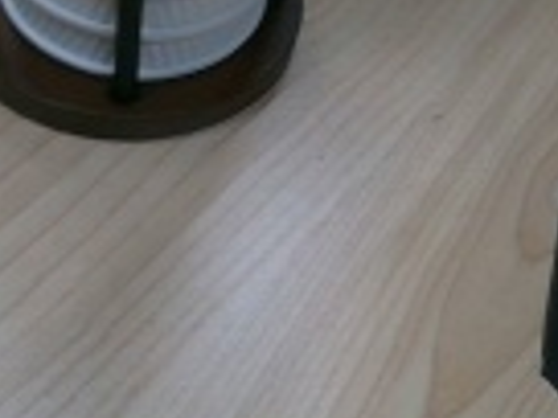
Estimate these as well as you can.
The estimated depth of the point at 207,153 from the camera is 9.6 inches.
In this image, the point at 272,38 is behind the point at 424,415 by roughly 1.8 inches.
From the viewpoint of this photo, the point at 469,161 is 10.3 inches away.
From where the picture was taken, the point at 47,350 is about 8.0 inches away.
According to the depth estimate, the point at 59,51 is 9.3 inches from the camera.
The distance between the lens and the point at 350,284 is 9.1 inches.
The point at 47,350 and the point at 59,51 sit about 3.3 inches from each other.
